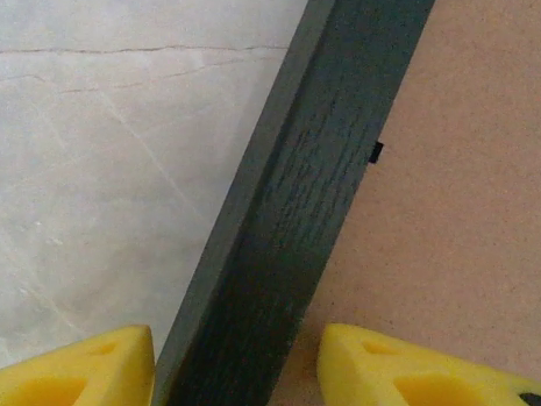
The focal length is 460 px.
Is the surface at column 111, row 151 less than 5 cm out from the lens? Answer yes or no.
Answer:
no
